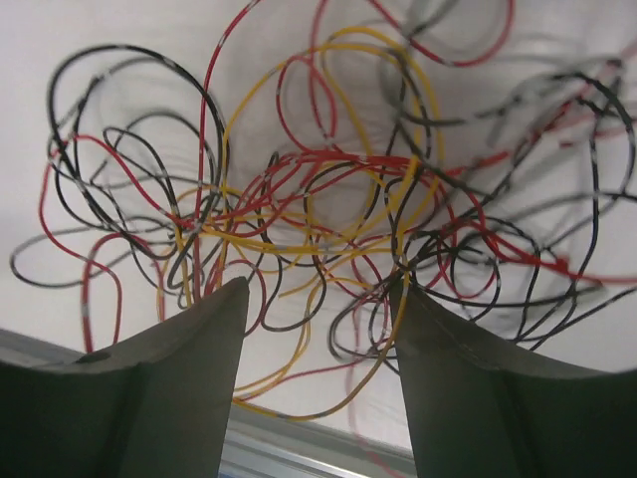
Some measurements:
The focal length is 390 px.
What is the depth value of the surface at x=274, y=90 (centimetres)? 16.5 cm or so.
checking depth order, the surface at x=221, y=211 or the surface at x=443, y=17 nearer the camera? The surface at x=443, y=17 is nearer.
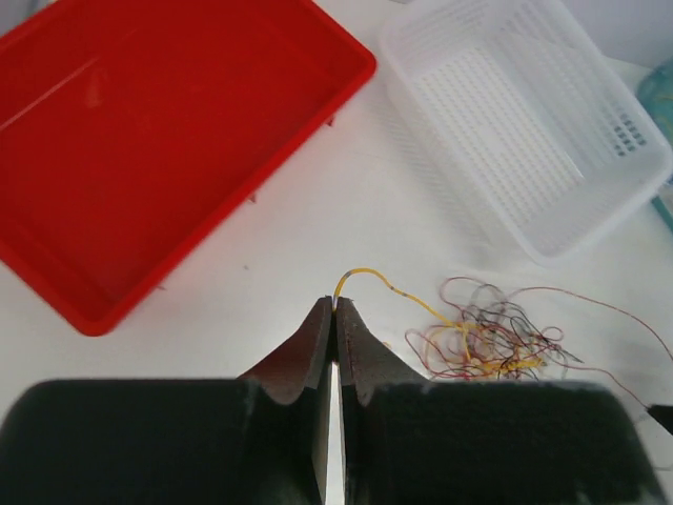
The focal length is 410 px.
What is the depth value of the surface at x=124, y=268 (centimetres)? 47.7 cm or so.
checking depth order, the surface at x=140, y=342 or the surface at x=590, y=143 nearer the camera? The surface at x=140, y=342 is nearer.
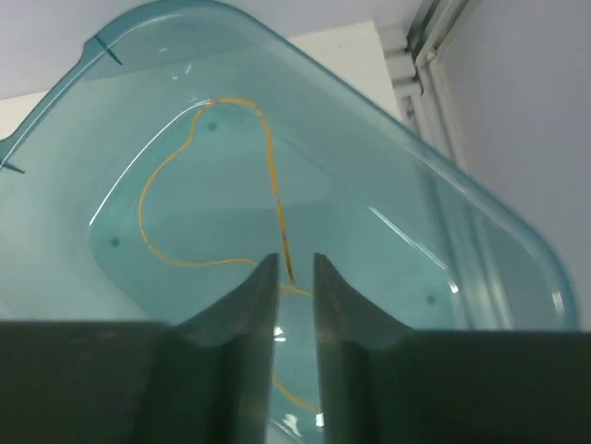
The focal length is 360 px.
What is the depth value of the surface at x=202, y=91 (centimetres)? 30.2 cm or so.
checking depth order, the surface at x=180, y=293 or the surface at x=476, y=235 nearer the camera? The surface at x=476, y=235 is nearer.
